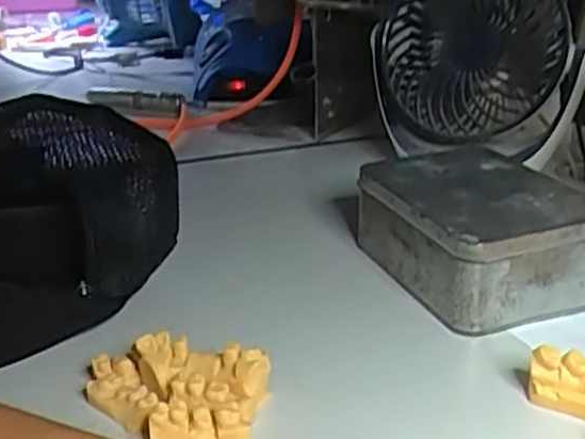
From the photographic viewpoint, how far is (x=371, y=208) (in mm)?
448

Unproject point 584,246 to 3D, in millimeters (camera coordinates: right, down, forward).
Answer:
(145, 13, 379)

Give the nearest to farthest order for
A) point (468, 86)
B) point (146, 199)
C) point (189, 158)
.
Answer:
point (146, 199) → point (468, 86) → point (189, 158)

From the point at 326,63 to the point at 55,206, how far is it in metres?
0.338

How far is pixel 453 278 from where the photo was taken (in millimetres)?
373

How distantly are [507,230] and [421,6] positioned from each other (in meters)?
0.265

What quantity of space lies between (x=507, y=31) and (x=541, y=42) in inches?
1.07

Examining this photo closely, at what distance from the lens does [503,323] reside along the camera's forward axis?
14.94 inches

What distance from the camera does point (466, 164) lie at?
0.454m

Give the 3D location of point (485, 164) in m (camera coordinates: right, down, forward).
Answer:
(0.115, -0.033, 0.457)

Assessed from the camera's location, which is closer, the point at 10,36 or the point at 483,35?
the point at 483,35

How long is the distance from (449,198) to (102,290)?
0.185 metres

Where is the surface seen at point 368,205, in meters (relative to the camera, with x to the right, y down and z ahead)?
(0.044, -0.008, 0.449)

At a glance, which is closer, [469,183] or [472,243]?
[472,243]

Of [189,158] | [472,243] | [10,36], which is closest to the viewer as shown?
[472,243]

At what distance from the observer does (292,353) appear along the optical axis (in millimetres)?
631

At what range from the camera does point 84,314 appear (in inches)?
15.01

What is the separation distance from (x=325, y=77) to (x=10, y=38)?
60.2 centimetres

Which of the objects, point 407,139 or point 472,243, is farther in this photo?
point 407,139

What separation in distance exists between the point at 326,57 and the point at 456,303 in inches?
13.82

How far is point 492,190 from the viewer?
0.418 m

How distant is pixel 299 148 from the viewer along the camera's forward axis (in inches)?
25.68

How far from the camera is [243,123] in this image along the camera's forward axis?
0.705m
